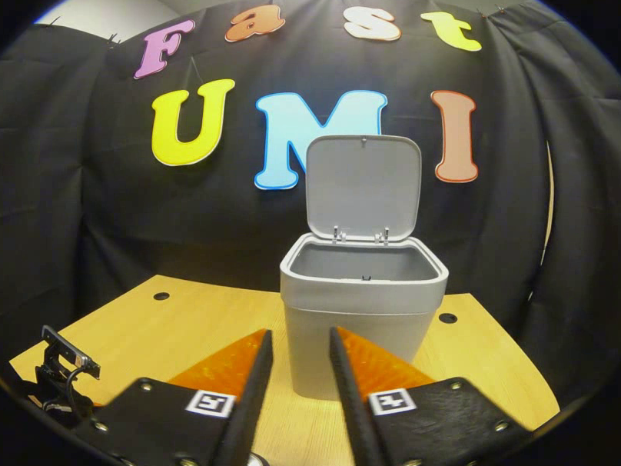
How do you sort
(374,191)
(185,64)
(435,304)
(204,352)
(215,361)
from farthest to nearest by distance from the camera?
(185,64), (204,352), (374,191), (435,304), (215,361)

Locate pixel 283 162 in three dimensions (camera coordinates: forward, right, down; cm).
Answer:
(57.9, -6.6, -19.6)

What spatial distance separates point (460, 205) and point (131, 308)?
3.183 feet

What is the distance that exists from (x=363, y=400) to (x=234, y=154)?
653 millimetres

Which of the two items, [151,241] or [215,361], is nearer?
[215,361]

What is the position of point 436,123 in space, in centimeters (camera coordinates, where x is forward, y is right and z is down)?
(52.0, 33.4, -31.9)

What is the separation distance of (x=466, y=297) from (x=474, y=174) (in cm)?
42.6

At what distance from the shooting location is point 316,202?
0.404m

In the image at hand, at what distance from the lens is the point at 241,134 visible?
0.586 m

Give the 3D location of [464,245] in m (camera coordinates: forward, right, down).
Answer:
(0.623, 0.456, 0.046)

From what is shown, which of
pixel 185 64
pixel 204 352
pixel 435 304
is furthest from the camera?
pixel 185 64

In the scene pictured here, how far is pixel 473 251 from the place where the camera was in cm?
62.4

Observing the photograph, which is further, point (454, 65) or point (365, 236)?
point (454, 65)

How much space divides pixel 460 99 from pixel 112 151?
115.5 centimetres

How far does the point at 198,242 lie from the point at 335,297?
0.570 meters

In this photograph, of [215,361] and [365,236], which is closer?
[215,361]

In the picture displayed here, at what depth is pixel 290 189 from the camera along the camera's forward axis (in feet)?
1.985

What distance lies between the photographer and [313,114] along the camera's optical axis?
54.4cm

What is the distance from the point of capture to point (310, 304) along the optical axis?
0.264 m

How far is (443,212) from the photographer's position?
0.598 meters

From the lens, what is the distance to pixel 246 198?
63.0cm

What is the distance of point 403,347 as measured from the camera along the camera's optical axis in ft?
0.889

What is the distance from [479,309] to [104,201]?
131.3cm
